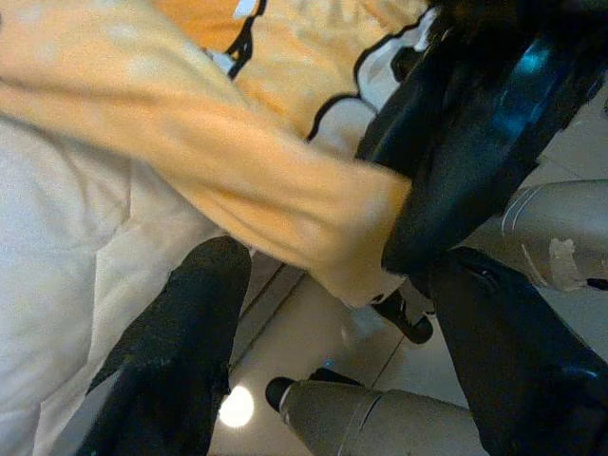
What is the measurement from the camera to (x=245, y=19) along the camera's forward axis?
1.034ft

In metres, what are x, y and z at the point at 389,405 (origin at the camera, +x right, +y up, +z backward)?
(0.063, -0.136, -0.304)

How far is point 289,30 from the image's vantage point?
1.052ft

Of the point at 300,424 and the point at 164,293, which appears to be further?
the point at 300,424

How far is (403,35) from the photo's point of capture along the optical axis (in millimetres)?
404

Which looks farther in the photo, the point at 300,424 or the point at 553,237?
the point at 300,424

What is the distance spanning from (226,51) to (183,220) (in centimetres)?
13.7

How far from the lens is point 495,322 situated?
7.1 centimetres

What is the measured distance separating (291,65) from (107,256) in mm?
201

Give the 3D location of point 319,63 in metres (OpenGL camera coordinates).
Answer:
(0.010, 0.138, -0.321)

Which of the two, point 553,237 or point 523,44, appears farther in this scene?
point 553,237

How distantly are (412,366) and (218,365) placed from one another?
0.791 meters

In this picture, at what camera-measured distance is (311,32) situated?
0.328 m

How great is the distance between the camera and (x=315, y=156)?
10.1 cm

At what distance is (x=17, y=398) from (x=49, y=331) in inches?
1.75

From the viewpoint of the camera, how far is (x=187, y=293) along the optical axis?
0.072 metres

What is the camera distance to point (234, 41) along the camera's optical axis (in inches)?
12.15

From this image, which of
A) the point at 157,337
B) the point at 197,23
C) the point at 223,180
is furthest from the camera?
the point at 197,23

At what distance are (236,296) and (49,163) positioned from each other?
9.65 inches

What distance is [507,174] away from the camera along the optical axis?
0.299ft

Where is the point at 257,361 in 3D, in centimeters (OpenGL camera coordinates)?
(-10.0, -26.2, -78.1)

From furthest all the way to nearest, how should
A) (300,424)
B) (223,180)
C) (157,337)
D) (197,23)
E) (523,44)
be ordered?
(300,424) > (197,23) > (223,180) > (523,44) > (157,337)

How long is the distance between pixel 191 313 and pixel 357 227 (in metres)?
0.053
